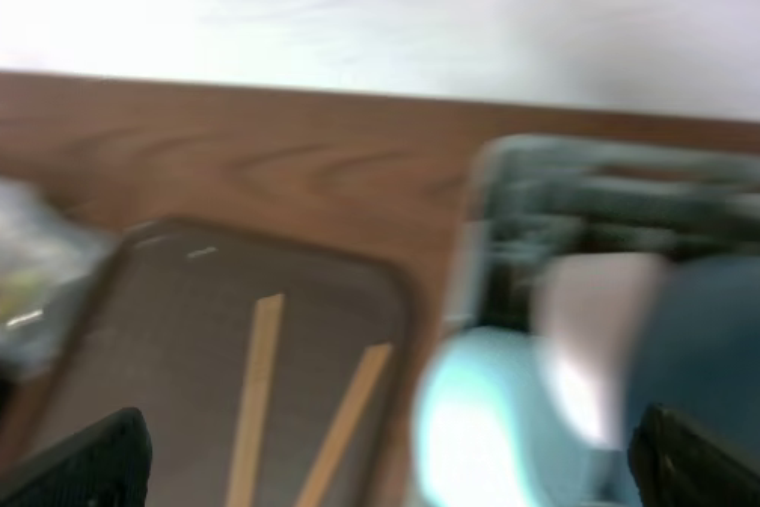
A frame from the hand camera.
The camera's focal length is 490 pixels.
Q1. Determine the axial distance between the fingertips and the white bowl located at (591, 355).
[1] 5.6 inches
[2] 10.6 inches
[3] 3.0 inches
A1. [1] 5.6 inches

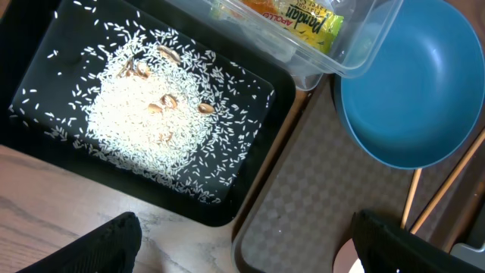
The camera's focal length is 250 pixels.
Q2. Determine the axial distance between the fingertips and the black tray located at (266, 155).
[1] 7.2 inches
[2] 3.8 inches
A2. [1] 7.2 inches

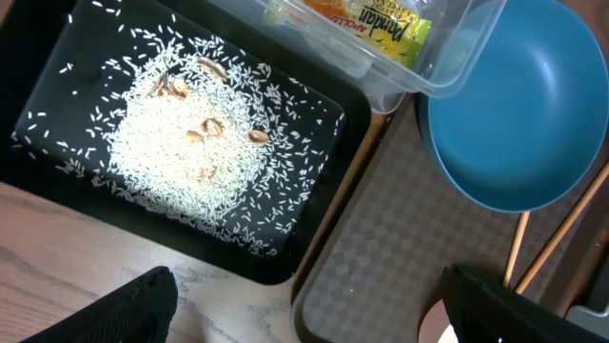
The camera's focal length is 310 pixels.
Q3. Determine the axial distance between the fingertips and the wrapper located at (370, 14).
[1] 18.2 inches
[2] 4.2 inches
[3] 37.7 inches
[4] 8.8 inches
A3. [4] 8.8 inches

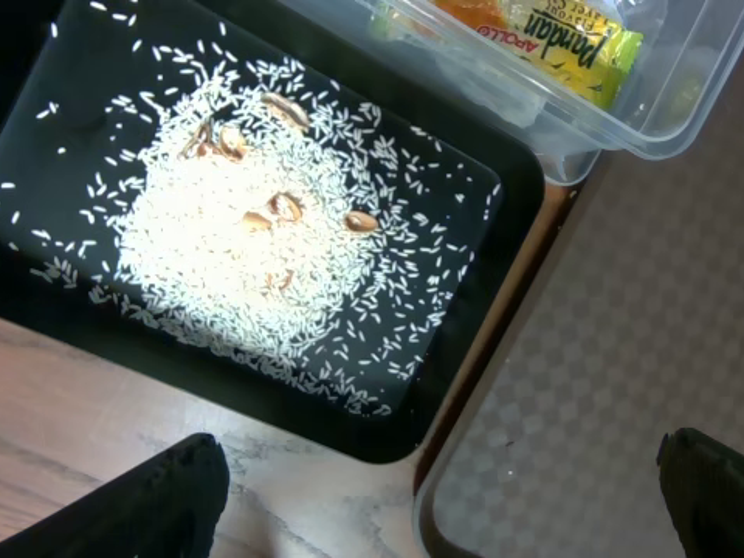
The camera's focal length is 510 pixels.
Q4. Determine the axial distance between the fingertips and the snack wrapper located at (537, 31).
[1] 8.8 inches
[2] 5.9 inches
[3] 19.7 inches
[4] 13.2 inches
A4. [1] 8.8 inches

